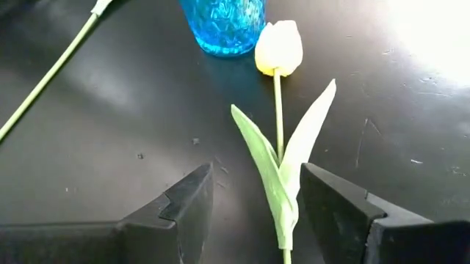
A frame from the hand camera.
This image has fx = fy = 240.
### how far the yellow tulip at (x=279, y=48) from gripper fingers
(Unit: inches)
about 3.8 in

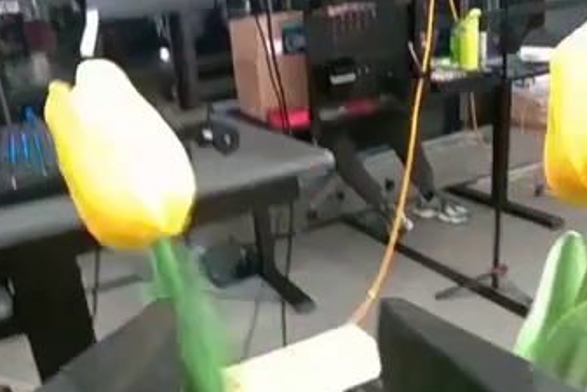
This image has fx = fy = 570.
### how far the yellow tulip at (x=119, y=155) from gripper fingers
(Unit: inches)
about 2.0 in

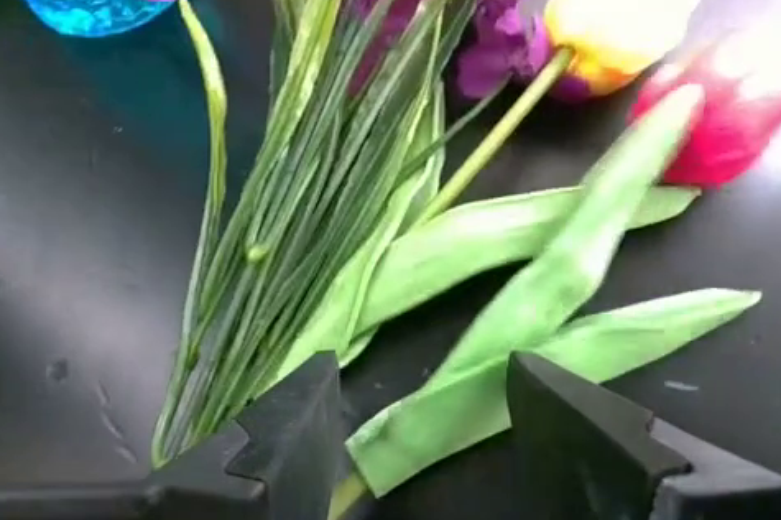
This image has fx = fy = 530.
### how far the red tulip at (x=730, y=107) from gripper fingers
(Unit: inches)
about 3.4 in

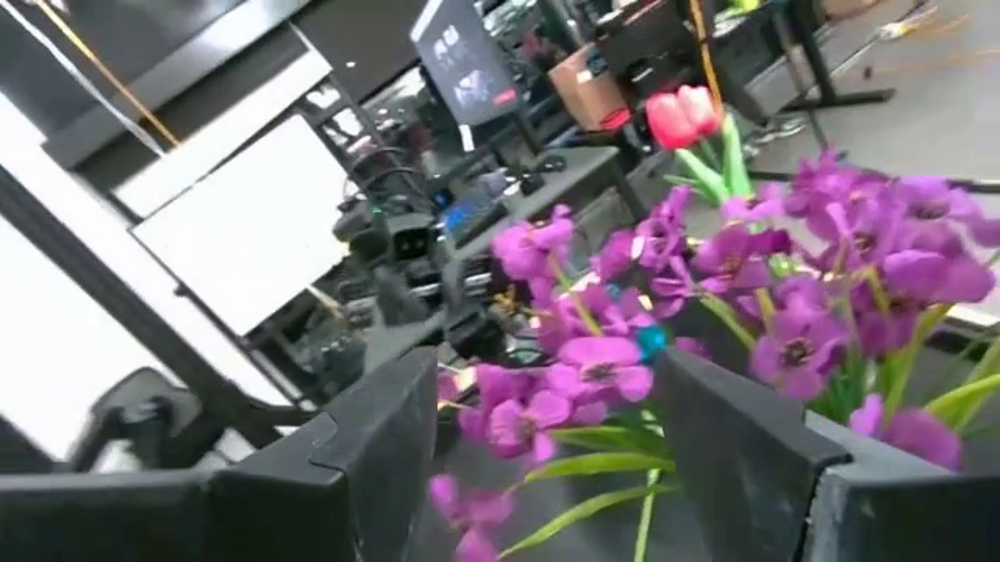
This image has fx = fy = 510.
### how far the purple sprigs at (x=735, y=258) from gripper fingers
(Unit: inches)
about 4.9 in

